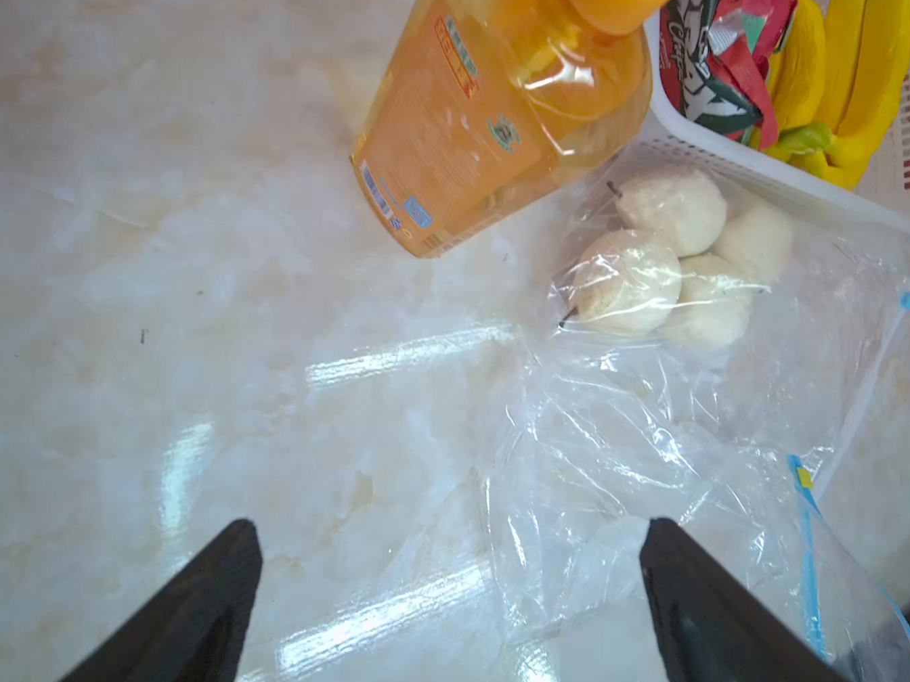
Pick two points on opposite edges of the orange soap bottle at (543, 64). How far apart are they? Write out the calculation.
Real span ≈ 9.7 cm
Edges: (413, 9), (647, 108)
Span in the image = √((647 − 413)² + (108 − 9)²) = 254 px
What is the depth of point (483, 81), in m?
0.159
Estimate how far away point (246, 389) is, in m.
0.275
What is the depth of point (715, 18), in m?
0.287
